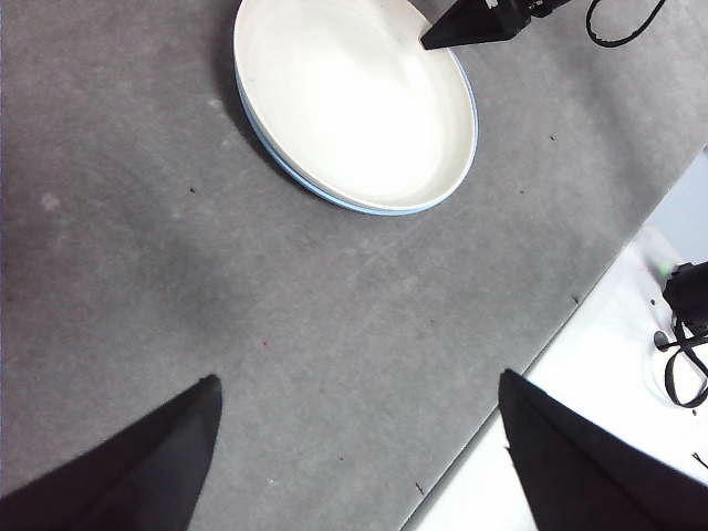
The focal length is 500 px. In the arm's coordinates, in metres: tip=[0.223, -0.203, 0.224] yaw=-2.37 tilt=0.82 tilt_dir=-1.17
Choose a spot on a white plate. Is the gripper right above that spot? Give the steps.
White plate: pixel (367, 113)
Spot straight below the gripper: (239, 438)
Offset right in the image ≈ 0.076 m
Offset up in the image ≈ 0.248 m
Image right, in the arm's axes = (cos(yaw), sin(yaw)) = (cos(-2.37), sin(-2.37)) = (-0.717, -0.697)
Image up, in the arm's axes = (-sin(yaw), cos(yaw)) = (0.697, -0.717)
Move = offset right × image right + offset up × image up = 0.076 × (-0.717, -0.697) + 0.248 × (0.697, -0.717) = (0.118, -0.231) m
New position = tip + move = (0.223, -0.203) + (0.118, -0.231) = (0.341, -0.434) m
Distance to move = √(0.118² + (-0.231)²) = 0.259 m
Lined up (within 0.02 m)? 0.259 ≥ 0.02, so no
